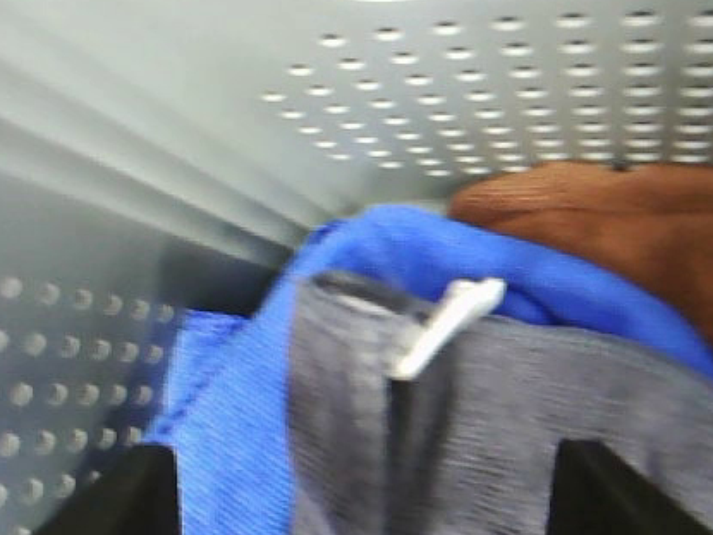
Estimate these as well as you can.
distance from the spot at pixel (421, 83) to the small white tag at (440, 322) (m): 0.046
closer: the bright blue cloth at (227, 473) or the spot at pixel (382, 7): spot at pixel (382, 7)
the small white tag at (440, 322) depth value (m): 0.149
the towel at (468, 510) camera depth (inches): 6.5
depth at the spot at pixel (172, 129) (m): 0.176
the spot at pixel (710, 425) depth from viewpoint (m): 0.165
